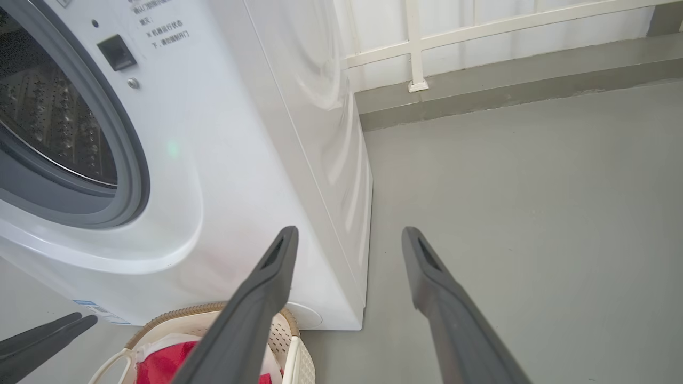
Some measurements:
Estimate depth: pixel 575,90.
Roughly 69.3 centimeters.
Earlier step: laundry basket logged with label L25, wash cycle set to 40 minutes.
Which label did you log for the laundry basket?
L25
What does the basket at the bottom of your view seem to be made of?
It seems to be made of pale plastic with small holes in it.
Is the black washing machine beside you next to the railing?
The washing machine is white, not black.
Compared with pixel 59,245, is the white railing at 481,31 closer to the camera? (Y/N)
N.
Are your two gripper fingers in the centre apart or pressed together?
Apart
